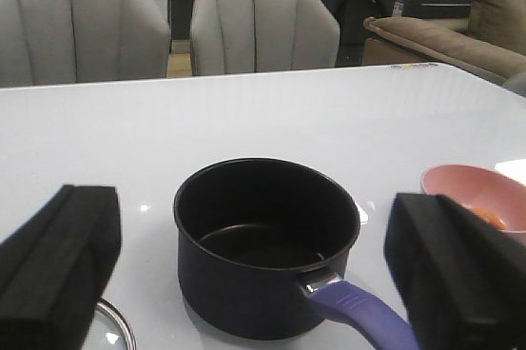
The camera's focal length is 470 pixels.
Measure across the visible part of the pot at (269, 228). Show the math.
Physical size: about 15.7 cm
Edge pixels: (289, 337), (316, 171)
Size in the image = sqrt((316 - 289)^2 + (337 - 171)^2) = 168 px
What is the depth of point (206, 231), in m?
0.502
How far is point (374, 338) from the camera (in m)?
0.299
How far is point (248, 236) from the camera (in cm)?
51.3
